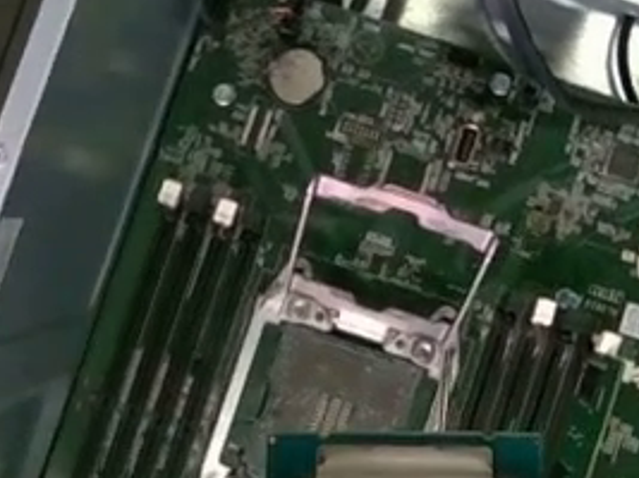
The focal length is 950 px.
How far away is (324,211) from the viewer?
344mm

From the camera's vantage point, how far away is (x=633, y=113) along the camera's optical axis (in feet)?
1.089

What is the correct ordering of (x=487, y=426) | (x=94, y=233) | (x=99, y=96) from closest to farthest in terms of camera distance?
1. (x=99, y=96)
2. (x=94, y=233)
3. (x=487, y=426)

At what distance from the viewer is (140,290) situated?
0.345m

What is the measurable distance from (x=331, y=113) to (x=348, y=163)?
0.063 ft

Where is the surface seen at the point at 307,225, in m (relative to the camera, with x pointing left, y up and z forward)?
(0.004, 0.005, 0.344)

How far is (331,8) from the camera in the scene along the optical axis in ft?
1.130

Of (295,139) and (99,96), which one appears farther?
(295,139)

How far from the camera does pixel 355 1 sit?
0.355m

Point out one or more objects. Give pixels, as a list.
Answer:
- cpu cover (443,225)

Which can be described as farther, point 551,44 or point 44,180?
point 551,44

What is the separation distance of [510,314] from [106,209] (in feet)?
0.462

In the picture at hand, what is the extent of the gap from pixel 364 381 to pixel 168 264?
0.266 feet

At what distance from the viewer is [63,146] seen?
10.08 inches

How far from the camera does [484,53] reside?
13.94 inches

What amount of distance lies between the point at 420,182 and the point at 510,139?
3.7 cm

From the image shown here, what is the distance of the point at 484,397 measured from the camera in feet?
1.103

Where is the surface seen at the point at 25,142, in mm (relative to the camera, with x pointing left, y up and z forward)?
(61, 20, 199)
